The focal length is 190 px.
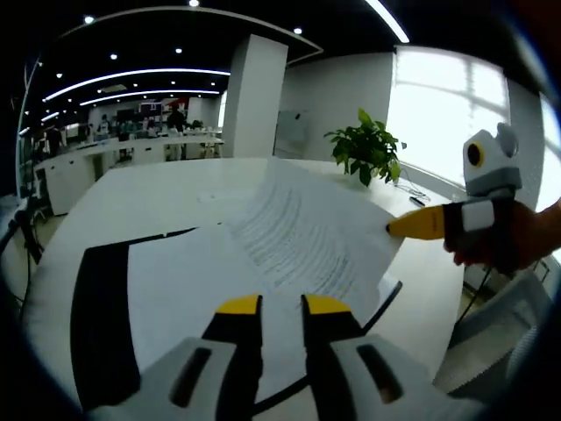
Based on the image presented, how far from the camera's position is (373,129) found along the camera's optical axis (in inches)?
29.96

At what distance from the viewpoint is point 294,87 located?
3293 mm

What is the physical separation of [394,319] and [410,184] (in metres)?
1.563

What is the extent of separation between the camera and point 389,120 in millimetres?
2022

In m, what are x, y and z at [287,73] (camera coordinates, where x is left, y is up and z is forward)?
(-0.110, 3.166, 3.416)

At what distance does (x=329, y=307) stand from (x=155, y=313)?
19.9 centimetres

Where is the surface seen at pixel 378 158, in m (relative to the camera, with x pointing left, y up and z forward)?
(-0.400, 0.216, 0.675)

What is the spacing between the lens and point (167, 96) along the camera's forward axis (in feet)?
15.184

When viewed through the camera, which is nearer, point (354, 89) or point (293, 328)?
point (293, 328)

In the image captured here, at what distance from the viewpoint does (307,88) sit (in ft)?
9.969

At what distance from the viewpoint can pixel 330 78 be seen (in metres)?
2.613

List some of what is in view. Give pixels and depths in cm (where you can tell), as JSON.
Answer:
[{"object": "page", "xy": [298, 238]}, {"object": "potted plant", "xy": [368, 149], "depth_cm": 74.6}]

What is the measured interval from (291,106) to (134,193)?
3.674 m

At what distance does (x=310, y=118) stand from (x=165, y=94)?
539.9 cm

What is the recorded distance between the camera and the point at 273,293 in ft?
0.709

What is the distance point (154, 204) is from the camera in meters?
0.395

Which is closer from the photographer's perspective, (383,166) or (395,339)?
(395,339)
